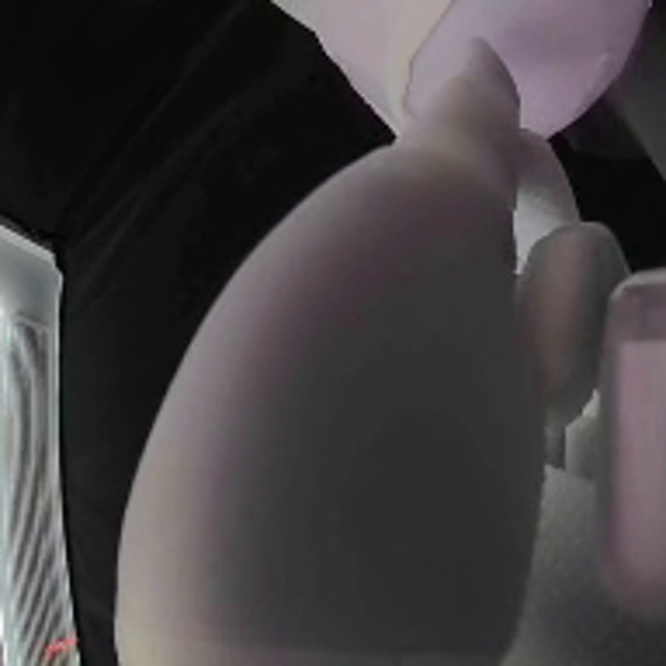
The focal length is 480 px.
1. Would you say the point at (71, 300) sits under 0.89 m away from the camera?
no
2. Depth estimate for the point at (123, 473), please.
1.21 m
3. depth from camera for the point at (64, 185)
1.42 m
